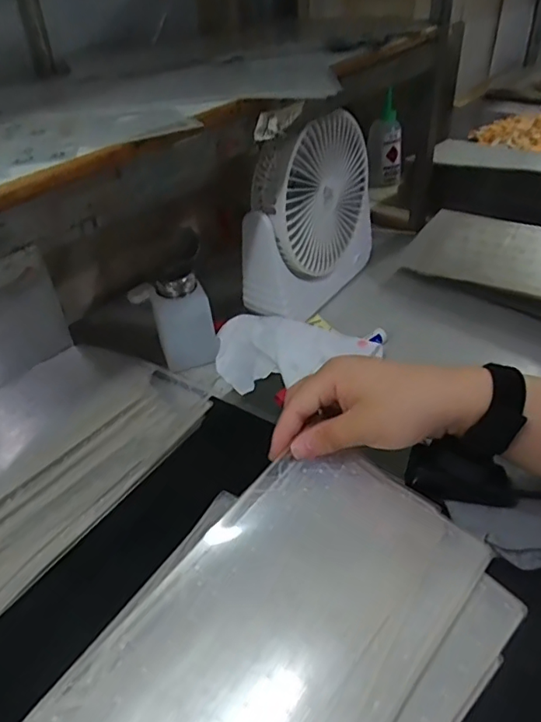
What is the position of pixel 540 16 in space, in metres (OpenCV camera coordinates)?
(0.609, -0.775, 1.193)

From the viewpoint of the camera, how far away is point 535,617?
12.90 inches

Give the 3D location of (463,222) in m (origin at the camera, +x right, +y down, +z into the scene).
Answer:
(0.236, -0.168, 0.646)

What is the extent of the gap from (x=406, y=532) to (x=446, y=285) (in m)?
0.342

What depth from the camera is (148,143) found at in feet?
1.072

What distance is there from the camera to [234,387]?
520mm

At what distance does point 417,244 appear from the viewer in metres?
0.641

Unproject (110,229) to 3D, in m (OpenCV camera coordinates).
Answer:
(-0.201, -0.165, 0.667)

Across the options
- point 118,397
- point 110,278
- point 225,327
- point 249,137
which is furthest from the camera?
point 110,278

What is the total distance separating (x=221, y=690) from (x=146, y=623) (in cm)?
5.9

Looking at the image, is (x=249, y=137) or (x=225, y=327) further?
(x=225, y=327)

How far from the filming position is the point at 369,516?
0.373 metres

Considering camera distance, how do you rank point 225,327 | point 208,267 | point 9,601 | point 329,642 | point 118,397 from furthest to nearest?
1. point 208,267
2. point 225,327
3. point 118,397
4. point 9,601
5. point 329,642

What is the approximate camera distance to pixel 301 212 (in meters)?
0.523

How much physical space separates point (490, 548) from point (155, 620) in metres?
0.221

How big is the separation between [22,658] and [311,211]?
0.532 m

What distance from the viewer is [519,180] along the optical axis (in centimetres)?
72.8

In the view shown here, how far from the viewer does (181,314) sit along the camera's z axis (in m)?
0.520

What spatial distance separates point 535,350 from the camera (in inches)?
20.93

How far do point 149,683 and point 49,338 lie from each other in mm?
341

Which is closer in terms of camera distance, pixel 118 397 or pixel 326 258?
pixel 118 397

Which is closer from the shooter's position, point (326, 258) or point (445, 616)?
point (445, 616)

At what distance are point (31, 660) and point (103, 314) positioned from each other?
379 millimetres
